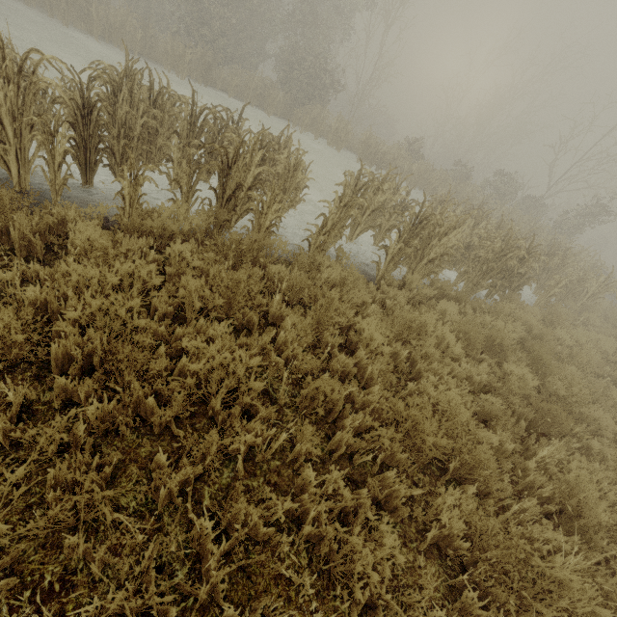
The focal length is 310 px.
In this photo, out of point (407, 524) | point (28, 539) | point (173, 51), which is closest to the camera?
point (28, 539)

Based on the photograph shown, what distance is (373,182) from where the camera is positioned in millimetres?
7074

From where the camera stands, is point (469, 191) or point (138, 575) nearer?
point (138, 575)

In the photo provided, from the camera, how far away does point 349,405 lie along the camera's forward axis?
3402 millimetres

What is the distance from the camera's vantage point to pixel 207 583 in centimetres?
205

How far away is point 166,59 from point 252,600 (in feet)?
77.0

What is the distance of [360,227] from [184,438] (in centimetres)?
677

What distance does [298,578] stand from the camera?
2.26 m

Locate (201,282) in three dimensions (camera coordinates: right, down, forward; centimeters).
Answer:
(-121, -29, 350)

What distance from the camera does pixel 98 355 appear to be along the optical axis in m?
2.85

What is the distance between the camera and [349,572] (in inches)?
97.2

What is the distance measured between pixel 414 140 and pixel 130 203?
23.4 meters

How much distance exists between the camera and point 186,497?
2.45 m

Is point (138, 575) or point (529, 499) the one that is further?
point (529, 499)

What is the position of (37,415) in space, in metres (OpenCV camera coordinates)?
(-2.17, 0.86, 2.47)

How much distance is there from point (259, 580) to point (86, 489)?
1376 millimetres

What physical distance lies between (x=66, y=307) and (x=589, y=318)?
13.9 metres

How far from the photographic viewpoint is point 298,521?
2.63m

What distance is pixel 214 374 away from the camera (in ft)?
9.46

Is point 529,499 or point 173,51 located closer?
point 529,499

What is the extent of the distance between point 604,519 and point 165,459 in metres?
4.44

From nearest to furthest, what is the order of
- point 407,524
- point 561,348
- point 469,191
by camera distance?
point 407,524, point 561,348, point 469,191
